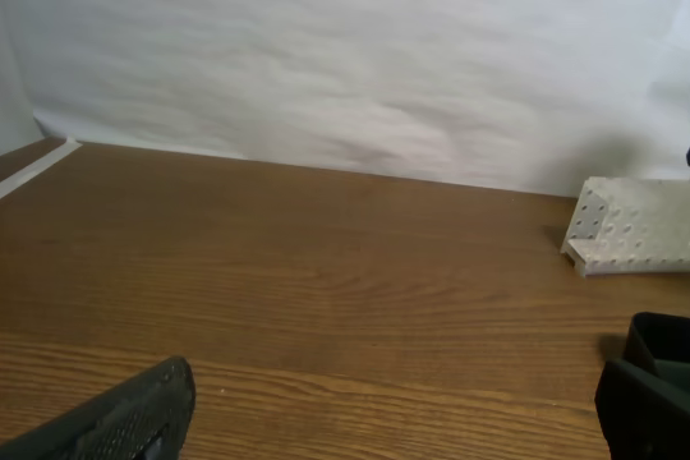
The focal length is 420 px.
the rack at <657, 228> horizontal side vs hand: Right
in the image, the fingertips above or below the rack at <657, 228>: Below
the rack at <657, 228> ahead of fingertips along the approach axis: 13.4 in
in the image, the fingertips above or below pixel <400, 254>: Below
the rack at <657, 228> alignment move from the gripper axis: Right: 10.3 in, down: 4.7 in
